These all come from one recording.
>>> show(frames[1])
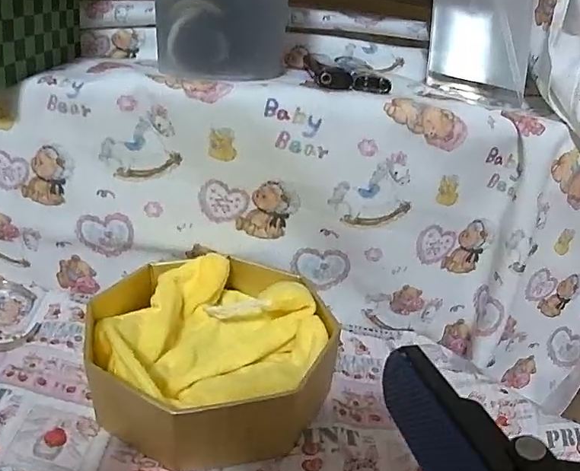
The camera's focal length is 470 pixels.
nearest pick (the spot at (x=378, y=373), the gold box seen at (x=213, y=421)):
the gold box seen at (x=213, y=421)
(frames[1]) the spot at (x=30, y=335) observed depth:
238 millimetres
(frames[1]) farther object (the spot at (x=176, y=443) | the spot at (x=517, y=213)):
the spot at (x=517, y=213)
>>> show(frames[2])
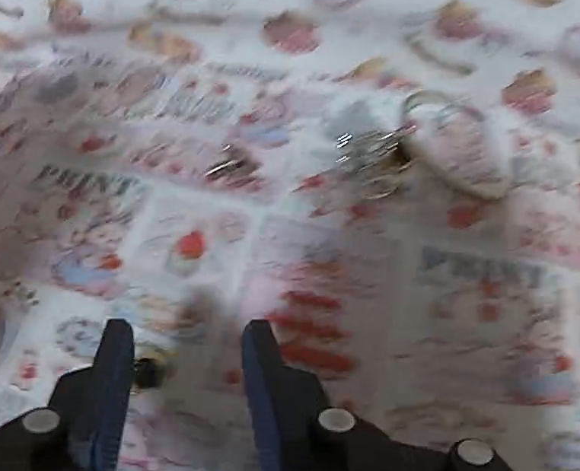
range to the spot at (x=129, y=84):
241 millimetres
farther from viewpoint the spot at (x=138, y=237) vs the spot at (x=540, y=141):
the spot at (x=540, y=141)
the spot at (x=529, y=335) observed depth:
154 millimetres
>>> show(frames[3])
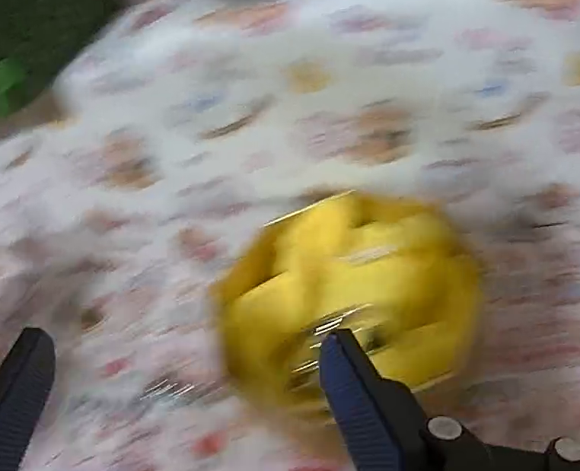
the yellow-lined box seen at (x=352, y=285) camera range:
226 millimetres
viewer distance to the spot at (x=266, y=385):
178 millimetres
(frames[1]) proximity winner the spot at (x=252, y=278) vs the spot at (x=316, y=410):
the spot at (x=316, y=410)
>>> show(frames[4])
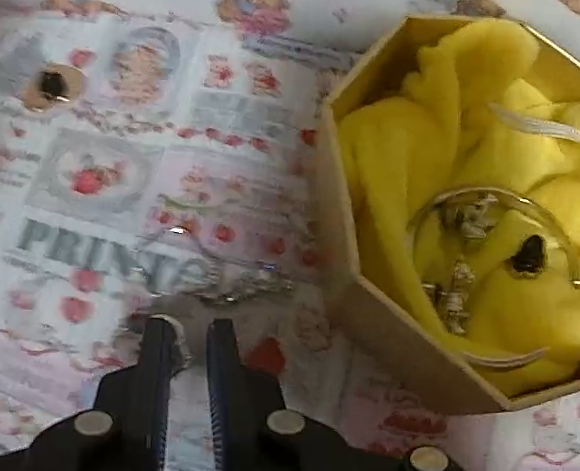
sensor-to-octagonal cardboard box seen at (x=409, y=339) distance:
106 millimetres
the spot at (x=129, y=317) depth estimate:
129 millimetres
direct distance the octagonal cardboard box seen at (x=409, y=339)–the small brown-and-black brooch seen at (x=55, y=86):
153 millimetres
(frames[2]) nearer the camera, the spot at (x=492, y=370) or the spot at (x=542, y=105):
the spot at (x=492, y=370)
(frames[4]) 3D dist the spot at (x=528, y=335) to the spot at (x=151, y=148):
134 millimetres
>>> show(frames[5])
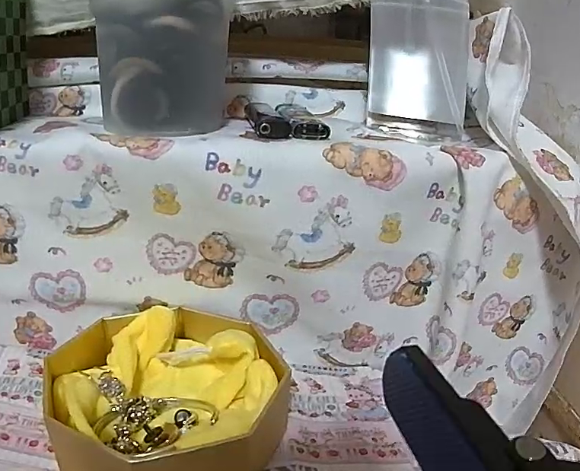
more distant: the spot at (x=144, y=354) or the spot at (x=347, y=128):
the spot at (x=347, y=128)
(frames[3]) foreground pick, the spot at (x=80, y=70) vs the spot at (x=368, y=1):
the spot at (x=368, y=1)
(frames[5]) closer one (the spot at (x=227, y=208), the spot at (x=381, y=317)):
the spot at (x=227, y=208)
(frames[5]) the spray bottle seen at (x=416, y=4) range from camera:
274 millimetres
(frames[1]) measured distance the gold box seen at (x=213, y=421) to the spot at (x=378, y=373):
122 millimetres
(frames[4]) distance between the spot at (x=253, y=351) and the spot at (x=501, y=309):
73 millimetres
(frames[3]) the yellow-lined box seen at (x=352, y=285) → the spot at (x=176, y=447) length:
113 millimetres
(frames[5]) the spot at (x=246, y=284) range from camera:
278 millimetres
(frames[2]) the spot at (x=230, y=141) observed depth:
211 millimetres
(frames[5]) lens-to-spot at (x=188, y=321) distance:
274 millimetres
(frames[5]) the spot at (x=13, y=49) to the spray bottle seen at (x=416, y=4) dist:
282 millimetres
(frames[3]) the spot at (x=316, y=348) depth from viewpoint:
206 millimetres
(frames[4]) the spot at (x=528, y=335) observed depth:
118 millimetres
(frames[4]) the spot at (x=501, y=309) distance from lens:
124 millimetres
